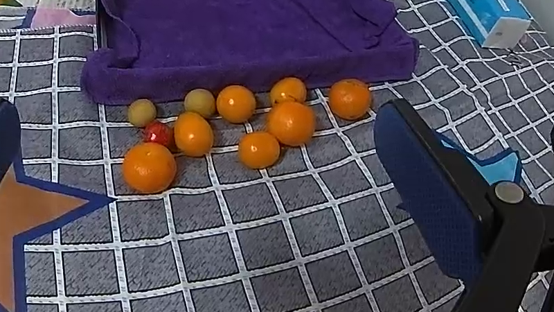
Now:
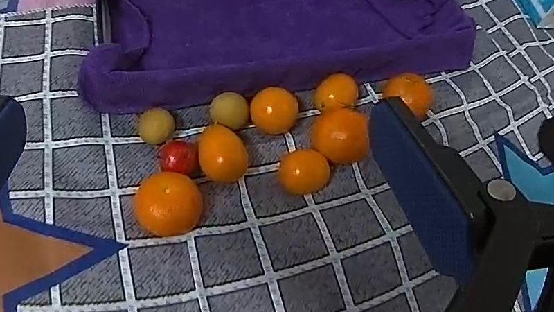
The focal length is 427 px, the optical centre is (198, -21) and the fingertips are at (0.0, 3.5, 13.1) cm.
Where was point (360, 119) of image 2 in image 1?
[306, 110]
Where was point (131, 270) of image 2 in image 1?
[118, 218]
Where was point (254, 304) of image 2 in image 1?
[217, 249]
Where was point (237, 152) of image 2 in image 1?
[205, 133]
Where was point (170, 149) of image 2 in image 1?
[152, 127]
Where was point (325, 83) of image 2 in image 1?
[278, 84]
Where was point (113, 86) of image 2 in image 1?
[108, 79]
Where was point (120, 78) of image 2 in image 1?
[114, 73]
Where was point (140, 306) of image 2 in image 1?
[124, 247]
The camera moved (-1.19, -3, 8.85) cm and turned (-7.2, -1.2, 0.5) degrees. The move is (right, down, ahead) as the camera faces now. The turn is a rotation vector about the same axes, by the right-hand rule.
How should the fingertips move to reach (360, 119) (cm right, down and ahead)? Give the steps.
Same point in image 1: (306, 110)
Lens distortion: too large to triangulate
Estimated depth ≈ 26.1 cm
Right of the camera ≈ 10.8 cm
Down from the camera ≈ 9.4 cm
Offset = (right, down, depth) − fingertips = (10.8, 9.4, 26.1) − (0.0, 3.5, 13.1) = (10.8, 5.9, 13.0) cm
Is that point where the fingertips would close? no
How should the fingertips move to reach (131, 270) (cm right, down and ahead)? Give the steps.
Same point in image 1: (118, 218)
Lens distortion: too large to triangulate
Estimated depth ≈ 20.3 cm
Right of the camera ≈ -3.9 cm
Down from the camera ≈ 16.8 cm
Offset = (right, down, depth) − fingertips = (-3.9, 16.8, 20.3) − (0.0, 3.5, 13.1) = (-3.9, 13.3, 7.2) cm
Is that point where the fingertips would close? no
